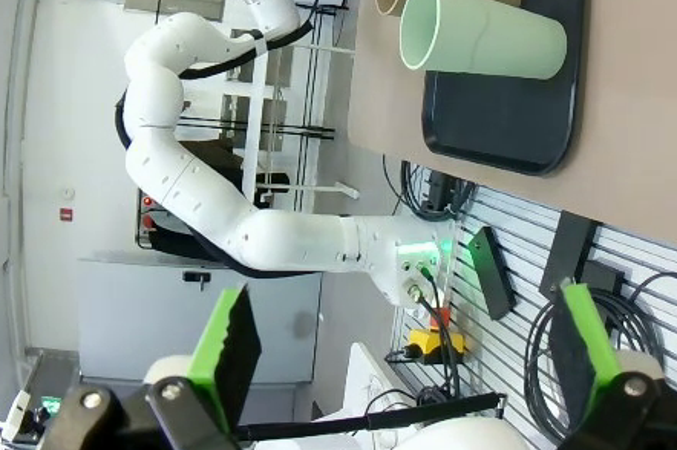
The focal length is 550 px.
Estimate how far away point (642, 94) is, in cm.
44.3
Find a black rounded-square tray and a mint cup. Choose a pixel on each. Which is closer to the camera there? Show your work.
Black rounded-square tray: pixel (509, 123), depth ≈ 63.7 cm
Mint cup: pixel (457, 31), depth ≈ 48.3 cm
Compare the depths: 48.3 < 63.7
Closer: mint cup
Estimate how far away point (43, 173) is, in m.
3.928
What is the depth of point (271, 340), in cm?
438.3
